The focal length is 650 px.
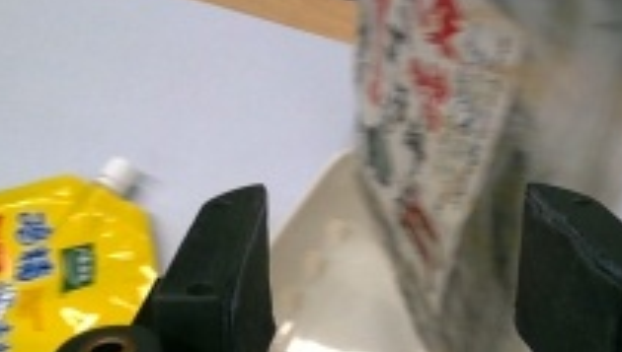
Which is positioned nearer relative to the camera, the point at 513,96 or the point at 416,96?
the point at 513,96

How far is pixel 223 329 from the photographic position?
2.75 inches

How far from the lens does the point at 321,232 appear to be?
1.176 ft

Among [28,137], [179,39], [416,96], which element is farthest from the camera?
[179,39]

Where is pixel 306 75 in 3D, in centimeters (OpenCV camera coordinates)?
(-0.3, -7.4, 47.9)

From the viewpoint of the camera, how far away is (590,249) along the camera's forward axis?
7.7 cm

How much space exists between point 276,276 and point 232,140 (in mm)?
138

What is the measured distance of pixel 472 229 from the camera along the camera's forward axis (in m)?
0.198

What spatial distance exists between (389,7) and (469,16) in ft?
0.169

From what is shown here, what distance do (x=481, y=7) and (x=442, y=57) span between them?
0.026 meters

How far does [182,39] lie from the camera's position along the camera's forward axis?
0.522m

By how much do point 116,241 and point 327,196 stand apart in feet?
0.425

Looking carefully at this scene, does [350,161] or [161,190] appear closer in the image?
[350,161]

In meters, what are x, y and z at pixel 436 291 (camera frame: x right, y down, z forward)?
(0.046, 0.042, 0.233)

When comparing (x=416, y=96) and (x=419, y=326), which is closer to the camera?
(x=416, y=96)

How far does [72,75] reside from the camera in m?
0.506

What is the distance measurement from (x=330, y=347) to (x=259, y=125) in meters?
0.176

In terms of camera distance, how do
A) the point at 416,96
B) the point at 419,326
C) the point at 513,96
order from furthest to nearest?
the point at 419,326 → the point at 416,96 → the point at 513,96

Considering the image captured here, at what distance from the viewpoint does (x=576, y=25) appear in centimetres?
15.0

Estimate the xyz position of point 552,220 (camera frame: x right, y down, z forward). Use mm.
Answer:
(34, 6, 88)

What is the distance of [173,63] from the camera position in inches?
19.80

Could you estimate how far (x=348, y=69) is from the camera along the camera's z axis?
18.88 inches

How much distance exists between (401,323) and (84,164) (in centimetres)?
24.3
